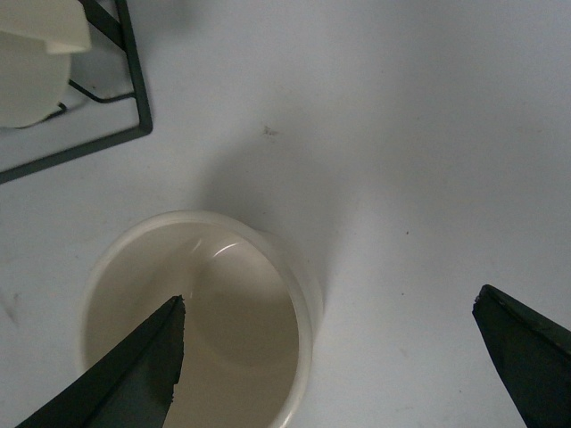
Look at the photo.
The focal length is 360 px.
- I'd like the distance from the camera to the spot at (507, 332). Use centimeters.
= 8.3
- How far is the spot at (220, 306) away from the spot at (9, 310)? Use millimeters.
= 157
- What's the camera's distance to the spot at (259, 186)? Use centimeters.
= 22.2
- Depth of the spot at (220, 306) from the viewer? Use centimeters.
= 21.9
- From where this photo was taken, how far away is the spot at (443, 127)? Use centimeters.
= 20.6
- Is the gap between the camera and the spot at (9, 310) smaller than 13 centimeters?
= No.
